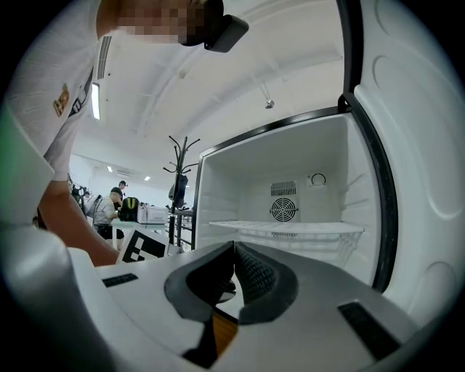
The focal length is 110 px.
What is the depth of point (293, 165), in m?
0.319
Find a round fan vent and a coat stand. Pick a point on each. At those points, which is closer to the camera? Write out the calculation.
Round fan vent: at (282, 208), depth ~ 35.4 cm
Coat stand: at (179, 173), depth ~ 96.6 cm
Compare the depths: 35.4 < 96.6
Closer: round fan vent
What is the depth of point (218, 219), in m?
0.364
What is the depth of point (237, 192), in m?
0.455
